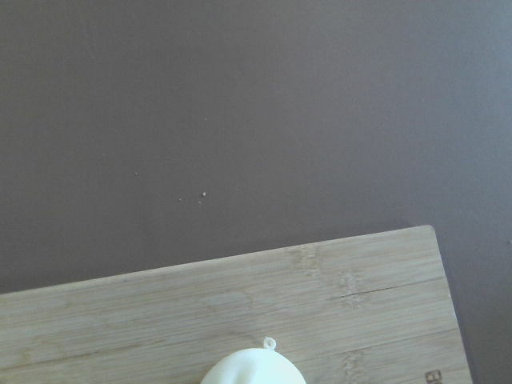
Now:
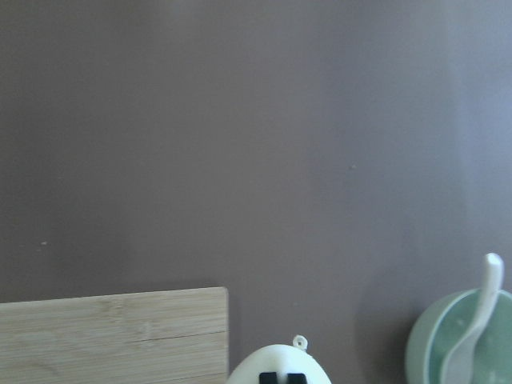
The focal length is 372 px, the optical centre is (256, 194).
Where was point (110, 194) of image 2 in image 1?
[345, 118]
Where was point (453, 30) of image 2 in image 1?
out of view
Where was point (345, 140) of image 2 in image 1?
out of view
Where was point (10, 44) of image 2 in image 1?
out of view
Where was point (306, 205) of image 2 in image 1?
out of view
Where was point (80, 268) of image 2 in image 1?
[337, 207]
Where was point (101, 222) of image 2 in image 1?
[344, 151]
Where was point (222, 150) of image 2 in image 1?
[452, 45]
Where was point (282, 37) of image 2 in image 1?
out of view
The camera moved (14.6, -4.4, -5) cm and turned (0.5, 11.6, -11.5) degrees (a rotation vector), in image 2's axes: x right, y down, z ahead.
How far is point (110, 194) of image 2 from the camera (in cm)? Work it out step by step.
Same point in image 1: (345, 118)
Lens distortion: small
Without the rotation = (345, 118) rotated by (-0.5, -11.6, 11.5) degrees = (281, 135)
Shift in x = 281 - 110 = 171 px
Pixels from centre = 281 - 256 = 25 px
Depth = (focal length * move right - pixels from centre * move ahead) / shift = (372 * 14.6 - 25 * (-5)) / 171 = (5431.2 - (-125)) / 171 = 5556.2 / 171 = 32.5 cm
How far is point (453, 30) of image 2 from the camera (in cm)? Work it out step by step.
Same point in image 1: out of view, so can't triangulate
Estimated depth ≈ 51.2 cm
